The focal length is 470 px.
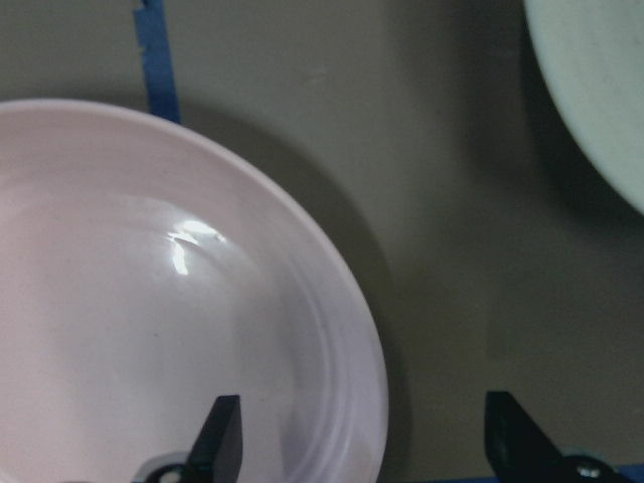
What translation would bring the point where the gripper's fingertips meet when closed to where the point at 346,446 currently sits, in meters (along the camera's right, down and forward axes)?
(-0.004, 0.018, 0.011)

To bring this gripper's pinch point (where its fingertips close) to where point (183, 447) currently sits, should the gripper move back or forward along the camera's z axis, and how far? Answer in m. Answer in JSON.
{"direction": "forward", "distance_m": 0.029}

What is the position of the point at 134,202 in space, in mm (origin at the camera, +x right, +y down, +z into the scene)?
(-67, -13, 163)

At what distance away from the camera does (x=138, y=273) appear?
0.559 ft

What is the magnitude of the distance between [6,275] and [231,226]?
0.09 meters

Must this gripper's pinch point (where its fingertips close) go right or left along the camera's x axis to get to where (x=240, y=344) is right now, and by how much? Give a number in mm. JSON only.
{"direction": "left", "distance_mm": 44}

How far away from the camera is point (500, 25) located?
146 millimetres

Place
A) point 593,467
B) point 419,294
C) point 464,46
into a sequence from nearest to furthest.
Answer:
point 593,467, point 464,46, point 419,294

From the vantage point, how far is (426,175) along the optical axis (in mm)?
159

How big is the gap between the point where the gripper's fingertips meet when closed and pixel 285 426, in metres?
0.04

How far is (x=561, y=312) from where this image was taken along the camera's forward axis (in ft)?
0.56

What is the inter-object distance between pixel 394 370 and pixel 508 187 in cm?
7.9

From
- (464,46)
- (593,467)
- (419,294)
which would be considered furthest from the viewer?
(419,294)

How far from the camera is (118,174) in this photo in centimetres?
16.1

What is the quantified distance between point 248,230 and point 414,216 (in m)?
0.06

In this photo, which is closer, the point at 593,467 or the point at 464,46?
the point at 593,467

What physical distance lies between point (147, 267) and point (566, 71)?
0.15 meters

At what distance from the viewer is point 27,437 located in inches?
7.53

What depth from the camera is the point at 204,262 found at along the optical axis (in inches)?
6.65

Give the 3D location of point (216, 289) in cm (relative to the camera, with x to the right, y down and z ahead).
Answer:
(-4.0, 1.8, 17.1)

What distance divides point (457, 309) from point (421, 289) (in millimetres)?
16

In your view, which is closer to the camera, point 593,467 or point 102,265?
point 593,467

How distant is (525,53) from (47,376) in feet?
0.69

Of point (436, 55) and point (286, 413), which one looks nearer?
point (436, 55)

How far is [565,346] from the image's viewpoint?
173 millimetres

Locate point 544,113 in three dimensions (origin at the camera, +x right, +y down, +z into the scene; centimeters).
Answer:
(7.2, -4.2, 15.3)

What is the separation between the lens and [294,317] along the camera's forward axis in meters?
0.17
